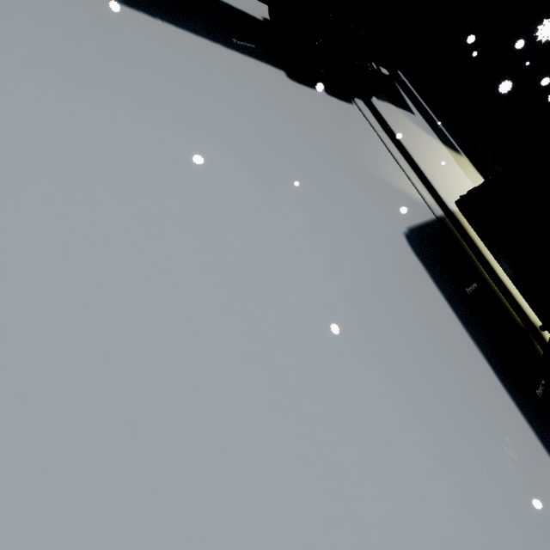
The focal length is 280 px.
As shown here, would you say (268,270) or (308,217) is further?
(308,217)

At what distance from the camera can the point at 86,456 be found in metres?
2.30

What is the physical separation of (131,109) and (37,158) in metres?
1.59

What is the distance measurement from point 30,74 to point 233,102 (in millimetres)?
3100

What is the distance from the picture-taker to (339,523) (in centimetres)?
299

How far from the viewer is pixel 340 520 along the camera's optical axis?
301 cm

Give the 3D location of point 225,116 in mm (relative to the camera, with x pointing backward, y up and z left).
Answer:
(-5113, 2948, 919)

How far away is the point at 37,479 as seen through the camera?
212cm

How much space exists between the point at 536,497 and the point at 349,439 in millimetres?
3954

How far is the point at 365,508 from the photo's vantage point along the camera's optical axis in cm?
318

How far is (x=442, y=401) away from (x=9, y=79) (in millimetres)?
7637

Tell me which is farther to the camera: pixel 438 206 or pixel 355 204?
pixel 438 206

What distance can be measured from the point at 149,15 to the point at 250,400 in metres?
7.24

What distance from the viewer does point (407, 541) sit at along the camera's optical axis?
325 centimetres

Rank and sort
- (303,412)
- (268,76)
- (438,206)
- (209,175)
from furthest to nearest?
(438,206) > (268,76) > (209,175) > (303,412)

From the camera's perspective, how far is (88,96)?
388 cm

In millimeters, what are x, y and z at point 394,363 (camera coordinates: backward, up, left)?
(-4383, -1418, -1897)

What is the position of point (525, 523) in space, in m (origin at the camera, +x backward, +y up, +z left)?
(-4.21, -3.81, -3.84)

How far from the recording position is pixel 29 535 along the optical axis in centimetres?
199

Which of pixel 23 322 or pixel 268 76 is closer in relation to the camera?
pixel 23 322

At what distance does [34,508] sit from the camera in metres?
2.05

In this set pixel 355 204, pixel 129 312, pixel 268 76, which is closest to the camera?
pixel 129 312

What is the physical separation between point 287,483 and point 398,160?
8032 mm
